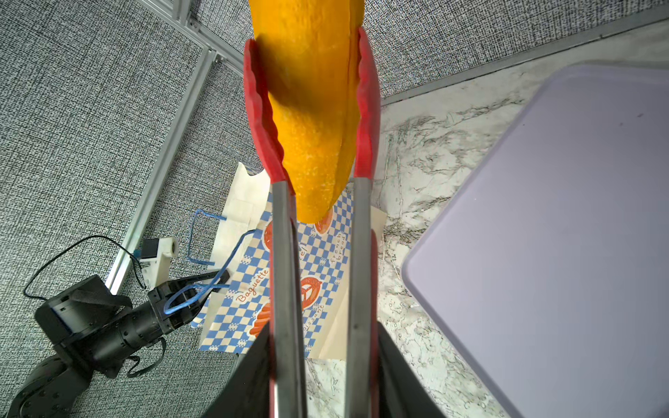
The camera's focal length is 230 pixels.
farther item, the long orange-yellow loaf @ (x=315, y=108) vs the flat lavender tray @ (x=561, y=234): the flat lavender tray
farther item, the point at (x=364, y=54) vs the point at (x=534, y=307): the point at (x=534, y=307)
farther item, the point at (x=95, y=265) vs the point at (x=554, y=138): the point at (x=95, y=265)
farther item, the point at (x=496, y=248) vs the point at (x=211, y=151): the point at (x=211, y=151)
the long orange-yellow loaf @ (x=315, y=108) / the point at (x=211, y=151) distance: 68.4 centimetres
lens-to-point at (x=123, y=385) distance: 60.7 centimetres
